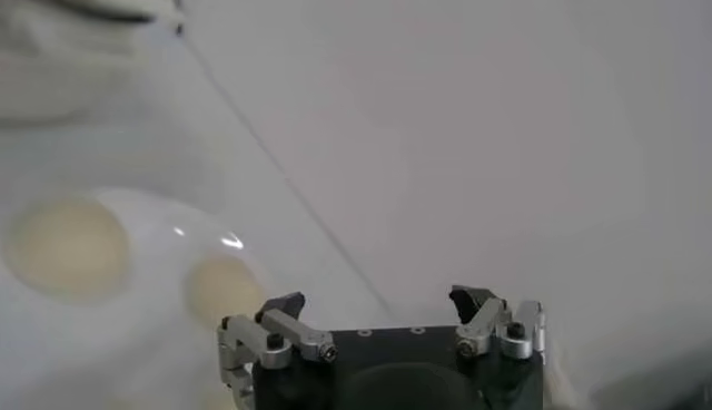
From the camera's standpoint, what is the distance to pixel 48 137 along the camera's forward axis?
1.214 ft

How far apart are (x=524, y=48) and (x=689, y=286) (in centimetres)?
42.3

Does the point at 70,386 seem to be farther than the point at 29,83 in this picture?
No

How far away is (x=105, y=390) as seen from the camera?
0.895 feet

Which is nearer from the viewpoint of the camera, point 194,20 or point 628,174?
point 628,174

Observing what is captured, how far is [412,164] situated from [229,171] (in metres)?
0.294

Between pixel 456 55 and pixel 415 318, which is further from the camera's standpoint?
pixel 415 318

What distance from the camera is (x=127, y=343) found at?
30.6 cm

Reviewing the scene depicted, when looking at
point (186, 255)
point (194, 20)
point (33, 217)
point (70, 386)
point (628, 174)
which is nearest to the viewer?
point (70, 386)

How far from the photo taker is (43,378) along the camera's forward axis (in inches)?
9.83

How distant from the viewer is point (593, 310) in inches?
22.78

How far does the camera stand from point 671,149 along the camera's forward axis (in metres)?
0.496

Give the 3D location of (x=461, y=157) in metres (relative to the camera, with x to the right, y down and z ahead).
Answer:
(0.161, -0.086, 0.581)

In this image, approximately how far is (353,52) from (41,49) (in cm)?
41.5

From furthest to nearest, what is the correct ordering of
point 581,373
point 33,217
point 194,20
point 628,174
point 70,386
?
point 194,20, point 581,373, point 628,174, point 33,217, point 70,386

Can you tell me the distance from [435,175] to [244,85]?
1.260ft

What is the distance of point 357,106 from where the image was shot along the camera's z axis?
61.2 cm

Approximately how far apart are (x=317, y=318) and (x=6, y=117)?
41.0 centimetres

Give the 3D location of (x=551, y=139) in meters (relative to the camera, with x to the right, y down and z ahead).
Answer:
(0.282, -0.106, 0.534)

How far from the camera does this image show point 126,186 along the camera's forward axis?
40.8 centimetres

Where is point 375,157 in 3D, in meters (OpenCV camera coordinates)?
(0.028, -0.093, 0.626)

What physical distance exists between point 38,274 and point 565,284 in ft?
2.147

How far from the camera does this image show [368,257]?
26.79 inches
